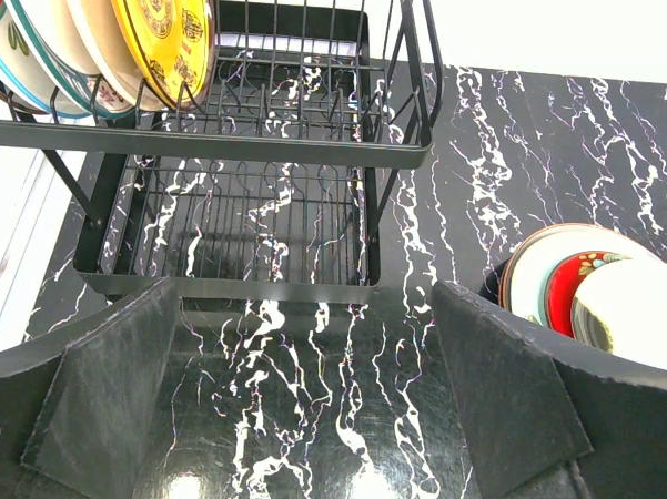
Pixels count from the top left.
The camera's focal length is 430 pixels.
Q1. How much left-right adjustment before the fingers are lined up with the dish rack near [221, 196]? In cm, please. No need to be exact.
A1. My estimate is 11 centimeters to the left.

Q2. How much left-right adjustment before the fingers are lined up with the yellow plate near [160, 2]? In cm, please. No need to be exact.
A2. My estimate is 10 centimeters to the left.

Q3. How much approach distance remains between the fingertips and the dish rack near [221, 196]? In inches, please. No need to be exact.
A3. I'd say 11 inches.

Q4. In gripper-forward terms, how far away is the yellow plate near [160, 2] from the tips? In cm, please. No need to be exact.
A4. Estimated 21 centimeters.

